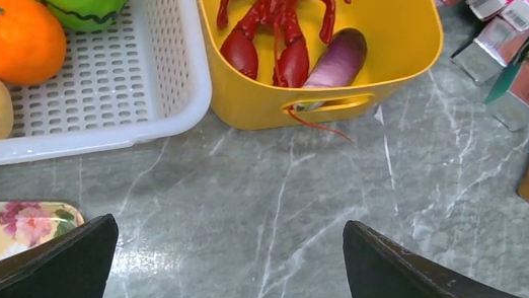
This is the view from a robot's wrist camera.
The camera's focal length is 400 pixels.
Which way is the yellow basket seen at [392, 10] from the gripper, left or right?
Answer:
right
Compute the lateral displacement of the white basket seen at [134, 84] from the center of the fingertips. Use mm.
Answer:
106 mm to the left
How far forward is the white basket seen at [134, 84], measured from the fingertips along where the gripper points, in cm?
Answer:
24.2 cm
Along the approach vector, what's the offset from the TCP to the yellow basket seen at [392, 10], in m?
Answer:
0.303 m
